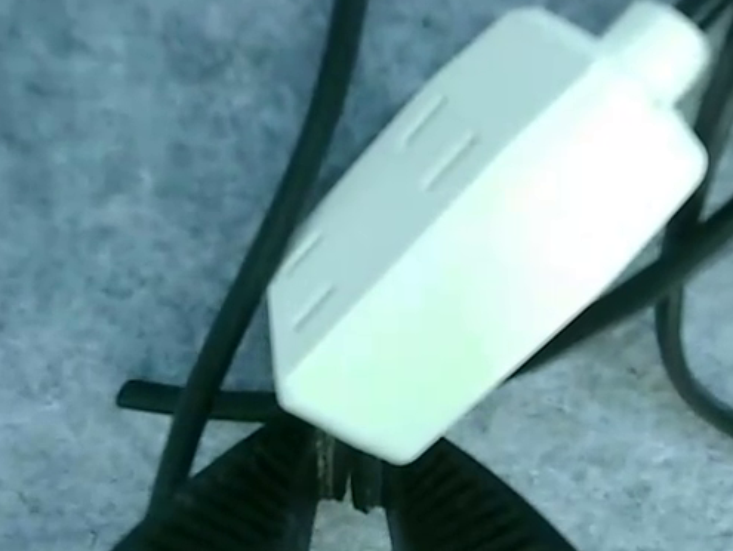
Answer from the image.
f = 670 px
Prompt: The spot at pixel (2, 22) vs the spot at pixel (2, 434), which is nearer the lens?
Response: spot at pixel (2, 22)

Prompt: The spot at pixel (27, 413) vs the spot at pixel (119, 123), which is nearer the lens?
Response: spot at pixel (119, 123)

